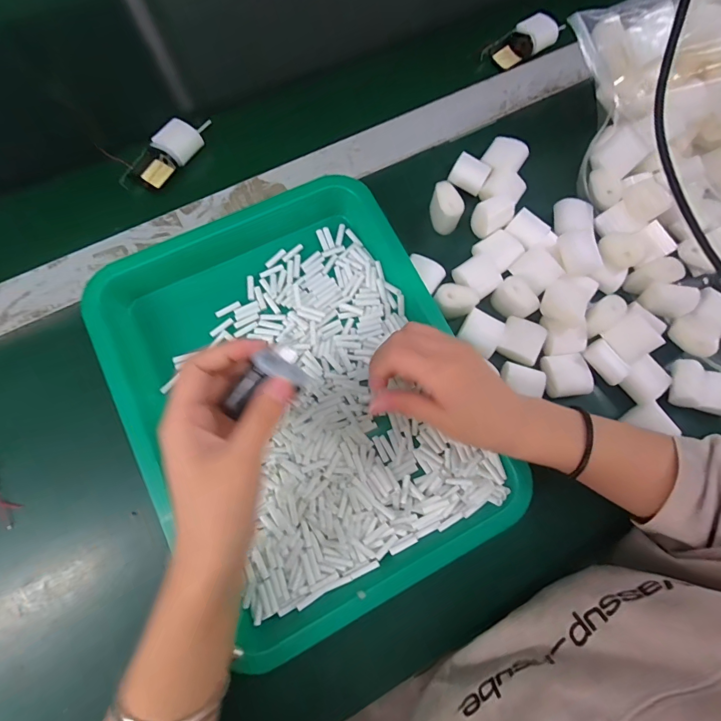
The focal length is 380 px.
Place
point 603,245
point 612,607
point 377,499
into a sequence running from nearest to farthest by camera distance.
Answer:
point 612,607
point 377,499
point 603,245

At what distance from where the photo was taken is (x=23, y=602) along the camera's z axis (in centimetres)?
29.4

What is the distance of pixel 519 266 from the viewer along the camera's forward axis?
0.350 meters

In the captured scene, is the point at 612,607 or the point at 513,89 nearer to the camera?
the point at 612,607

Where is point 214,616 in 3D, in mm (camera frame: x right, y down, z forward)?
(-78, 138, 209)

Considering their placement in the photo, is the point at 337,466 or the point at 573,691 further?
the point at 337,466

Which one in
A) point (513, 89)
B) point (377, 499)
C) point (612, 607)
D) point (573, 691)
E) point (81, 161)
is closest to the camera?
point (573, 691)

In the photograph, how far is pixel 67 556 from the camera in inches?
11.94

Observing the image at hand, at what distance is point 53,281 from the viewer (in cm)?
35.4

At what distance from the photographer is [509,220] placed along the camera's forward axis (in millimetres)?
362

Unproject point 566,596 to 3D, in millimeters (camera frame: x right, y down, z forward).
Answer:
(133, 152, 247)

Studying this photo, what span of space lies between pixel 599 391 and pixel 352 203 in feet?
0.925

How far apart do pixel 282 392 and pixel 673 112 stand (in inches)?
17.05

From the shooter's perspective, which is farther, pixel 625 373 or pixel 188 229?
pixel 188 229

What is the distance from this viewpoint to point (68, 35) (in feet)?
2.798

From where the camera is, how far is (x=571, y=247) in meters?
0.339

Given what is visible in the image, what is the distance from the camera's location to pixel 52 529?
30.9cm

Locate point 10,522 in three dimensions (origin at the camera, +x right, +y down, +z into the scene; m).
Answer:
(-0.274, 0.127, 0.306)

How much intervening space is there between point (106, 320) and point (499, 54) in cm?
50.5

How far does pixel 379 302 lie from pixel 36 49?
1052 mm

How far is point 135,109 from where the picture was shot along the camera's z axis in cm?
103.0

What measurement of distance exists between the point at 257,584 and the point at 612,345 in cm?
35.1

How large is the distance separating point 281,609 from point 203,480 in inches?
5.96
